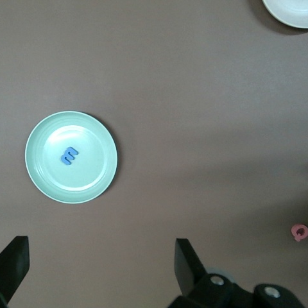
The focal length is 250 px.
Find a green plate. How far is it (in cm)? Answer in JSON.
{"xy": [93, 176], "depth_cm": 54.9}
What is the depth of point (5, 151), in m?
0.56
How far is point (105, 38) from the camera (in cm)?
51.5
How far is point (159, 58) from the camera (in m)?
0.51
